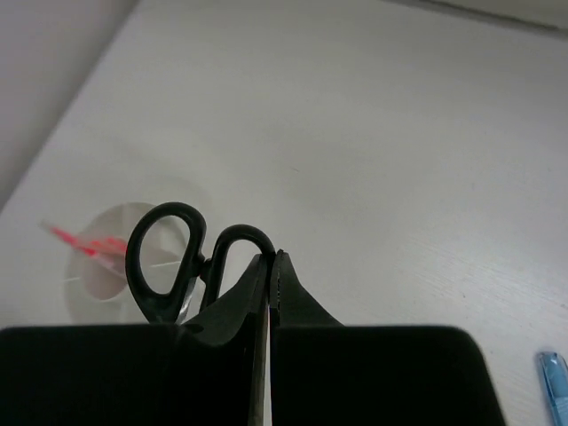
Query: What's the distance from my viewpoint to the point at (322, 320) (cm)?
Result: 7.8 centimeters
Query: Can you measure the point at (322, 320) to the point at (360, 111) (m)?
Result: 0.411 meters
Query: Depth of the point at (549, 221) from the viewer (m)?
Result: 0.366 meters
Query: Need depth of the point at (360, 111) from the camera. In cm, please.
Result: 44.8 centimeters
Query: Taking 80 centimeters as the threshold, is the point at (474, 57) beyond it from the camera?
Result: nope
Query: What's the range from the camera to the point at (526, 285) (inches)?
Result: 13.9 inches
